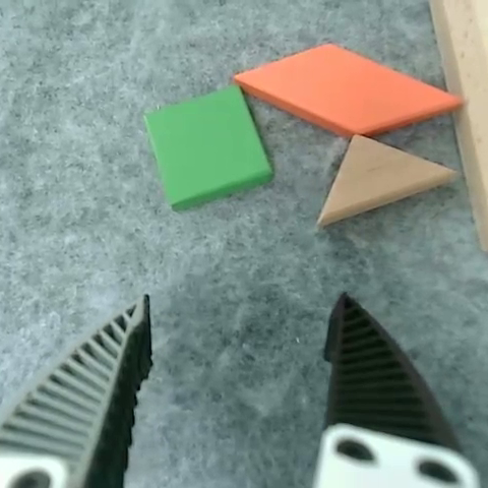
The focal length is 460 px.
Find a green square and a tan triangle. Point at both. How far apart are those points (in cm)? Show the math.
Green square: pixel (208, 145), depth ≈ 14.4 cm
Tan triangle: pixel (381, 179), depth ≈ 13.8 cm
Offset across the image ≈ 5.2 cm
Depth offset = 14.4 - 13.8 = 0.6 cm
Distance = √(offset across the image² + depth offset²) = √(5.2² + 0.6²) = 5.2 cm
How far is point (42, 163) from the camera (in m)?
0.153
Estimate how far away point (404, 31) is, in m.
0.154
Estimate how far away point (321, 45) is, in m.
0.154
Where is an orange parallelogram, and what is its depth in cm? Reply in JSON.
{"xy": [346, 88], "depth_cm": 14.7}
